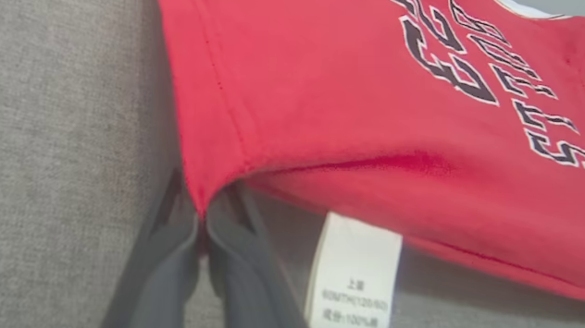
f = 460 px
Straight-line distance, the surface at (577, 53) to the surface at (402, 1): 0.199 meters.
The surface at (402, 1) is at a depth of 0.273 meters.
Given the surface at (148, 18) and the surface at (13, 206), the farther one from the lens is the surface at (148, 18).
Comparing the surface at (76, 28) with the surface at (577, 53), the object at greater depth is the surface at (577, 53).
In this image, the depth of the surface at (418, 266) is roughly 0.193 meters.
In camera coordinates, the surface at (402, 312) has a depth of 0.176 meters.
